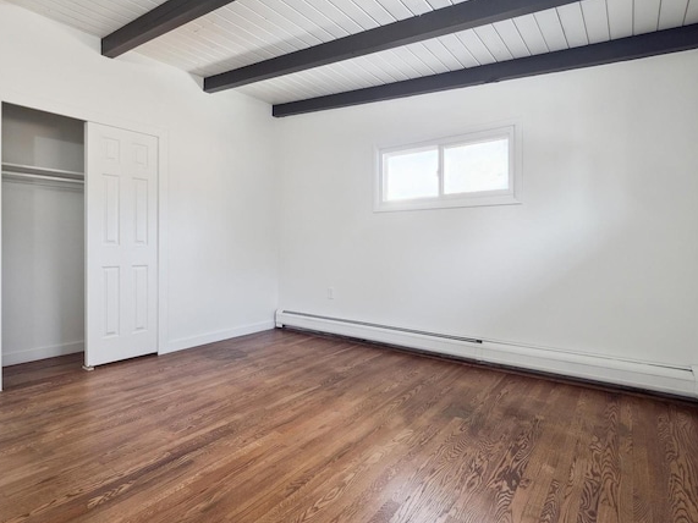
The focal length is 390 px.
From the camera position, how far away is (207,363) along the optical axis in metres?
3.40

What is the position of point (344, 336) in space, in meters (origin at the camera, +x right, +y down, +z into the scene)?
(-0.06, 0.83, 4.37)

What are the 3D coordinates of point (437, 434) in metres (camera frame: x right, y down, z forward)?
(0.49, 0.96, 2.22)

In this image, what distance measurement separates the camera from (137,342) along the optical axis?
345 centimetres

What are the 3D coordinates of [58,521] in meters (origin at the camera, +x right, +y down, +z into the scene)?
(-1.09, 0.97, 1.44)

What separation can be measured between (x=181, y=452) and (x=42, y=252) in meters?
2.64

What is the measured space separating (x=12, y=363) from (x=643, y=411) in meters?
4.75

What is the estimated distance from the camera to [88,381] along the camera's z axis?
2.87m

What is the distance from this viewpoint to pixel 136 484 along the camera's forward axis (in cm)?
168

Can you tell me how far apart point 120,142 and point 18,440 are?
2.33 m

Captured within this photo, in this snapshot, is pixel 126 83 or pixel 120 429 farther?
pixel 126 83

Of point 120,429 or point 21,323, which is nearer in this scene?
point 120,429

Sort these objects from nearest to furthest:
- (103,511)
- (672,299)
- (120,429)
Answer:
(103,511)
(120,429)
(672,299)

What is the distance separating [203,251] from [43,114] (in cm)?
182

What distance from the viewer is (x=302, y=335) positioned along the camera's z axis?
14.8 ft

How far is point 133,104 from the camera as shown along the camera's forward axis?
130 inches

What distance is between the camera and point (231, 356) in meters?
3.63

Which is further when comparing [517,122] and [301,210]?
[301,210]

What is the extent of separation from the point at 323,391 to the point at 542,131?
272cm

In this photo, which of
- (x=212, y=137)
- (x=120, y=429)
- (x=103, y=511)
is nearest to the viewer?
(x=103, y=511)

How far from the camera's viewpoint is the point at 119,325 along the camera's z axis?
10.9ft

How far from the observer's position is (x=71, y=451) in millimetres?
1923

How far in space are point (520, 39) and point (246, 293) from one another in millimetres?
3559
